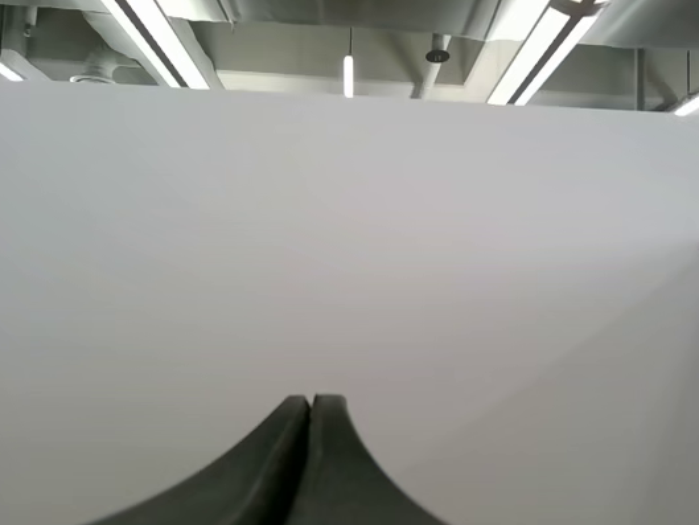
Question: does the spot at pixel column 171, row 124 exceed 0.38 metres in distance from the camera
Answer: yes

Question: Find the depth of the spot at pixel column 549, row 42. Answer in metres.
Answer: Its depth is about 2.447 metres.

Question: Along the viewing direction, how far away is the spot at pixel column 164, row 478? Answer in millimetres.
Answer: The spot at pixel column 164, row 478 sits about 557 millimetres away.

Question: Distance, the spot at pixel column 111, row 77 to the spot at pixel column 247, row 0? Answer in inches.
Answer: Looks like 63.6 inches.

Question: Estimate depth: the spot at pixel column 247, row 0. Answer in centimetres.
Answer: The depth is 263.2 centimetres.

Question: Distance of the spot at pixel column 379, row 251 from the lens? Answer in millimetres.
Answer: About 566 millimetres from the camera.

